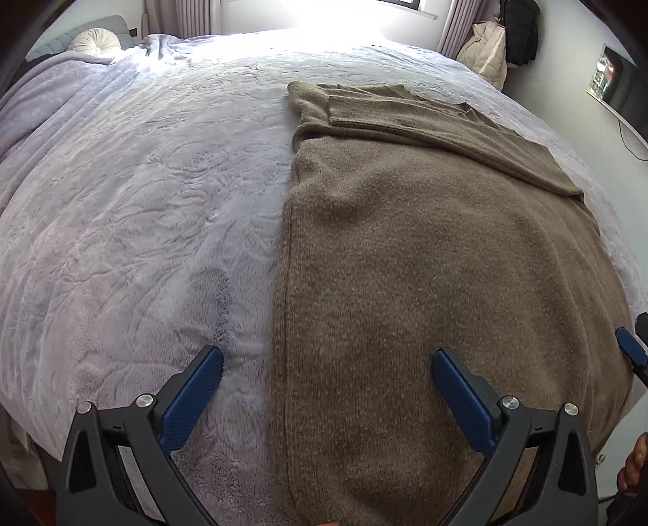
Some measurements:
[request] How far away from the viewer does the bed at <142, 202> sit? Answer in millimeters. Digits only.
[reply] 154
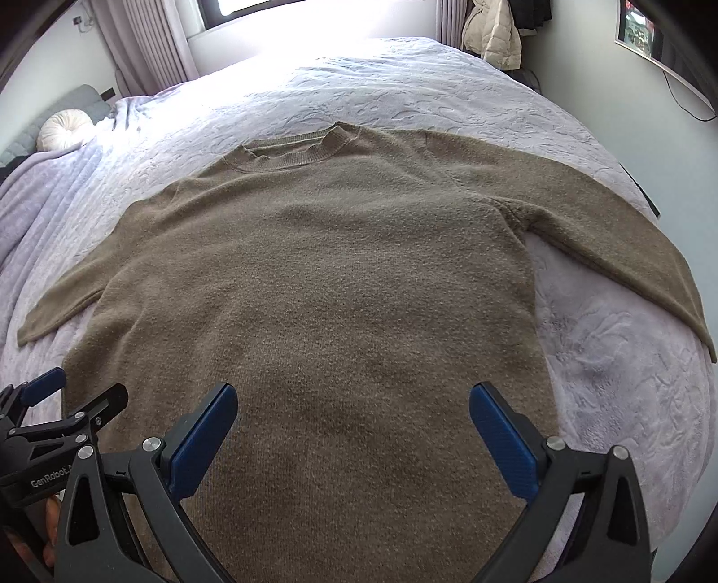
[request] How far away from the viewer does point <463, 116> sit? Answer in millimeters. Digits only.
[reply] 305
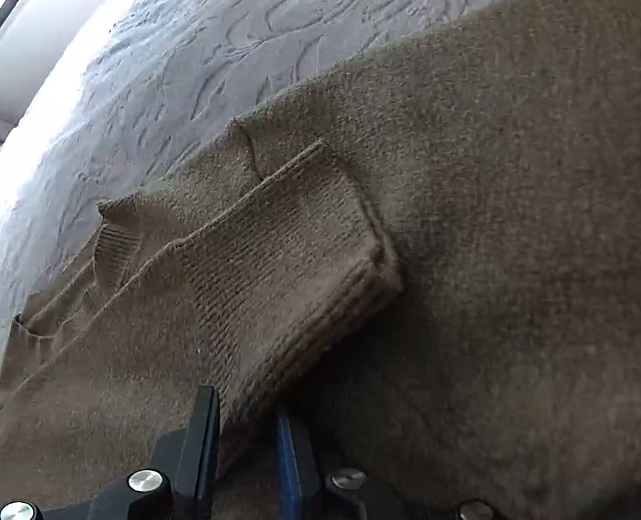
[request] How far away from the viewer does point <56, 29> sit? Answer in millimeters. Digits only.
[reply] 1306
